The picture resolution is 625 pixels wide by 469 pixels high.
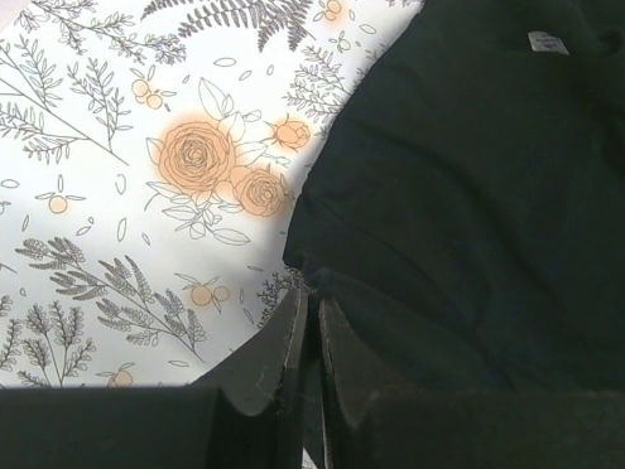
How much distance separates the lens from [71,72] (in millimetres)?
266

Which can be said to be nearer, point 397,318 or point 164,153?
point 397,318

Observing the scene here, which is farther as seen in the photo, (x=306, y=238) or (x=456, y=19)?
(x=456, y=19)

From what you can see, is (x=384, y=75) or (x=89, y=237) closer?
(x=89, y=237)

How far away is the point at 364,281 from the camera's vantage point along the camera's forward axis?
0.257 m

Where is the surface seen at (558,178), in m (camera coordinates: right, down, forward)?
(0.155, -0.035, 0.311)

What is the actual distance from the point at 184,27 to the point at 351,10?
0.100 metres

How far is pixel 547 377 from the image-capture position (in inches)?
11.23

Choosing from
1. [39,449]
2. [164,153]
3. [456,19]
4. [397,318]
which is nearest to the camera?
[39,449]

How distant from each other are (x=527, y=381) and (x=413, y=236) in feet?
0.351

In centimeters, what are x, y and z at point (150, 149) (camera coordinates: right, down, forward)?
(-8.9, -4.7, 27.2)

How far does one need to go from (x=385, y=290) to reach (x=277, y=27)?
165 millimetres

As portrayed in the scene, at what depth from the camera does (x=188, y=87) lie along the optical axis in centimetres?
27.9

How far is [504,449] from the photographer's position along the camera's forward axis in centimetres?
3.1

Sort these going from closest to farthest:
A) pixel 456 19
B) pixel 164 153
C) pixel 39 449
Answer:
pixel 39 449, pixel 164 153, pixel 456 19

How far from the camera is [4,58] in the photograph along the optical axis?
0.260 metres

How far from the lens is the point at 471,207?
0.285 m

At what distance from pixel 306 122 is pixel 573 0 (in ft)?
0.623

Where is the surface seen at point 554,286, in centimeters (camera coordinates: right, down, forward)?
(14.3, 3.1, 28.9)

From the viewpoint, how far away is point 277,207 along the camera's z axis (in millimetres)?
285

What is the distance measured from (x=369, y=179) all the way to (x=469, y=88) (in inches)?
3.39

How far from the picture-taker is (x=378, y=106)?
291 mm

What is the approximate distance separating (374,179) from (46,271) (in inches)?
7.23
